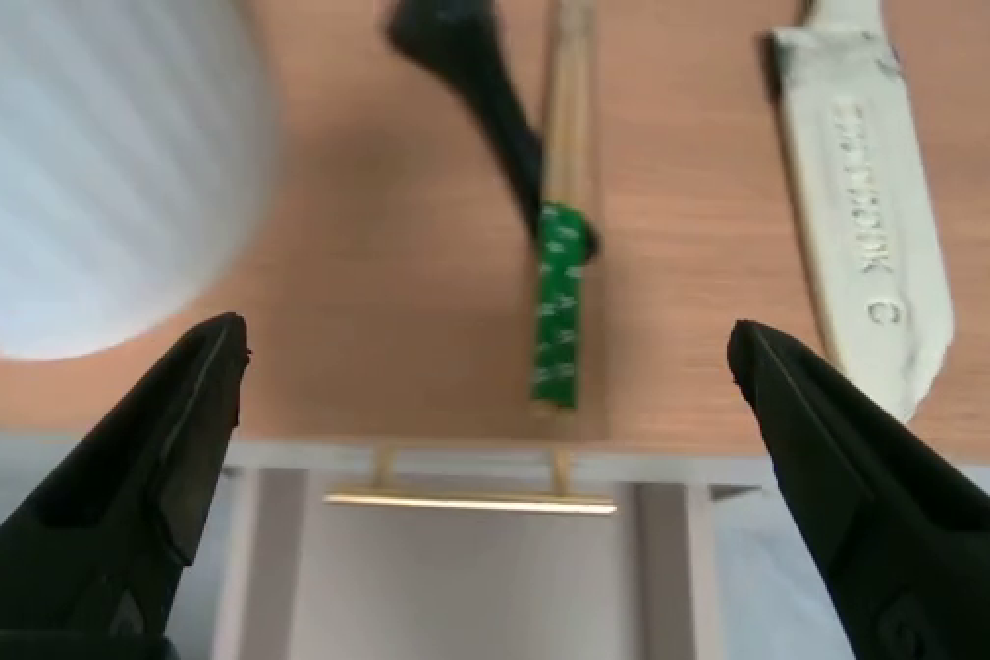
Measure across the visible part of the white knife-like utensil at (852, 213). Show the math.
Real span ≈ 4.6 cm
Edges: (797, 225), (930, 197)
Apparent span = √((930 - 797)² + (225 - 197)²) = 136 px
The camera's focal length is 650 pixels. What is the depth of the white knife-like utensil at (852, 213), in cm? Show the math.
Depth = focal length · real span / apparent span = 650 · 4.6 / 136 = 22.0 cm
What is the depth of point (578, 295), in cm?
20.5
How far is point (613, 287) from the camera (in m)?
0.216
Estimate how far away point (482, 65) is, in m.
0.235
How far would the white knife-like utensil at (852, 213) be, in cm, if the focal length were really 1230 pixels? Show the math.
Depth = focal length · real span / apparent span = 1230 · 4.6 / 136 = 41.6 cm
